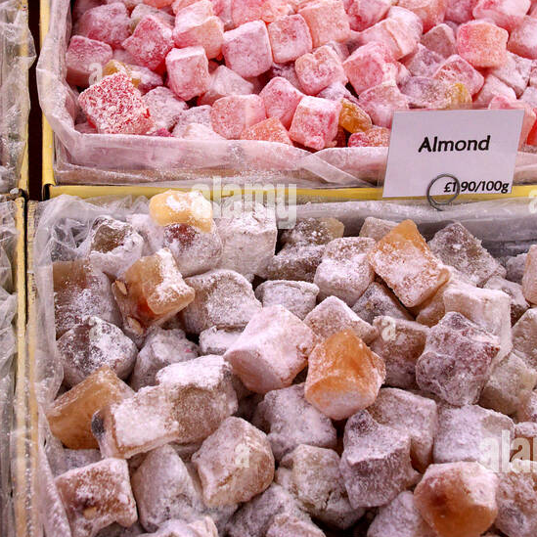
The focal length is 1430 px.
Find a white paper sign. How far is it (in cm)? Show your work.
Location: (452, 153)
Edges: (384, 165), (517, 141)
Apparent span = √((517 - 384)² + (165 - 141)²) = 135 px
Real span ≈ 6.9 cm
Distance = focal length · real span / apparent span = 1430 · 6.9 / 135 = 73.1 cm
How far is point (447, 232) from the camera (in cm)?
73.1
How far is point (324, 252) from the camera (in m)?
0.723
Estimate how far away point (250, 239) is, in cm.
71.6
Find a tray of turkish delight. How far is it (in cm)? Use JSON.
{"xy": [357, 25], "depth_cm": 85.3}
